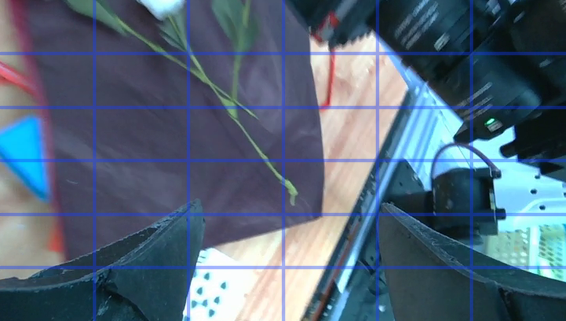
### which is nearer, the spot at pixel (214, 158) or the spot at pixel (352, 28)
The spot at pixel (352, 28).

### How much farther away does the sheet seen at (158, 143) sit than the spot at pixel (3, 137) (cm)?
7.8 centimetres.

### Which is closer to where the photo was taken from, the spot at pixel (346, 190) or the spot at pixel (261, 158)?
The spot at pixel (261, 158).

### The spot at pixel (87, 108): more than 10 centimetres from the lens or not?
Yes.

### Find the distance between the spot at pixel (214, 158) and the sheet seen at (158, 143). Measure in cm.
5.6 centimetres.

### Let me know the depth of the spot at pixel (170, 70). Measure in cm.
31.7 centimetres.

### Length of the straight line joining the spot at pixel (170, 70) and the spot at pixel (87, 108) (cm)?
9.0 centimetres.

